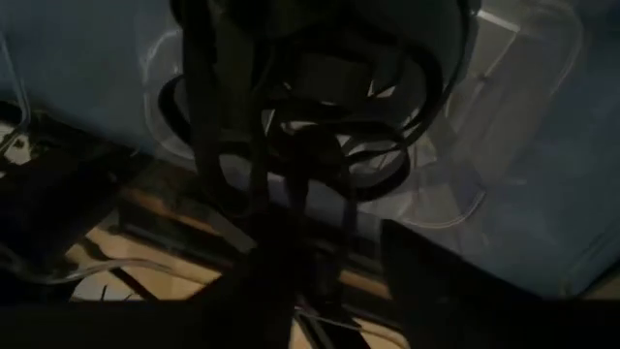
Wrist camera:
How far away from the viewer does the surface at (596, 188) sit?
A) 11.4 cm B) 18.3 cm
B)
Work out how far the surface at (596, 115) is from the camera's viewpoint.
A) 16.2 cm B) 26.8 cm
A)
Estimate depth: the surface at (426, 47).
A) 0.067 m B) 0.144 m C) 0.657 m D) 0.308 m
B)
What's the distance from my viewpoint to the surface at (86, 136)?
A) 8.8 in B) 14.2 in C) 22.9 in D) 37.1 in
A)
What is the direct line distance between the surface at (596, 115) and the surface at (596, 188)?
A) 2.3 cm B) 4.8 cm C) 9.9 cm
B)
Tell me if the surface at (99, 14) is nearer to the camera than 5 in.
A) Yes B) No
B)
